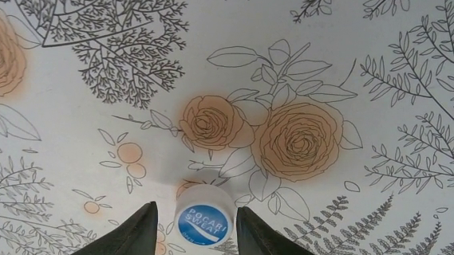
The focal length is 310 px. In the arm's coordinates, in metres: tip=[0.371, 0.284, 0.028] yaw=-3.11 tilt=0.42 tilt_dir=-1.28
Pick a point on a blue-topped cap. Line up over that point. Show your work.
Blue-topped cap: pixel (203, 220)
Going straight down, the gripper lands at: (196, 211)
Error right in the picture ≈ 0.004 m
Error up in the picture ≈ -0.001 m
Picture right, in the arm's axes = (cos(yaw), sin(yaw)) = (cos(-3.11), sin(-3.11)) = (-1.000, -0.032)
Picture up, in the arm's axes = (-sin(yaw), cos(yaw)) = (0.032, -1.000)
Move = error right * picture right + error up * picture up = 0.004 * (-1.000, -0.032) + (-0.001) * (0.032, -1.000) = (-0.004, 0.001) m
Goal = tip + move = (0.371, 0.284) + (-0.004, 0.001) = (0.367, 0.285) m
Distance to move = sqrt((-0.004)^2 + 0.001^2) = 0.004 m
Already lined up (within 0.02 m)? 0.004 < 0.02, so yes
